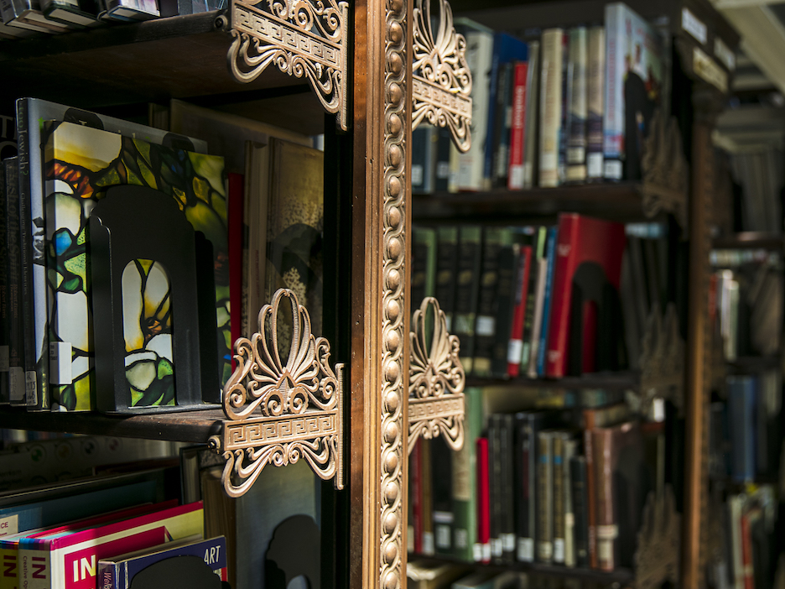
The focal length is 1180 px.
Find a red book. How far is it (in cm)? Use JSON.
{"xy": [235, 258], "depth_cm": 131.8}
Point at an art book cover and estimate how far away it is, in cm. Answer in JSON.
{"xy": [145, 278], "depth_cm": 121.5}
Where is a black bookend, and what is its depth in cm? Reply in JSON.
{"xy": [150, 309], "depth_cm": 121.8}
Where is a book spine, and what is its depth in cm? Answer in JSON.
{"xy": [33, 261], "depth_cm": 118.0}
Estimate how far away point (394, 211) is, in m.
1.279
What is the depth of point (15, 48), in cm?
124.9
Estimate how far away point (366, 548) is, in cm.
126.2
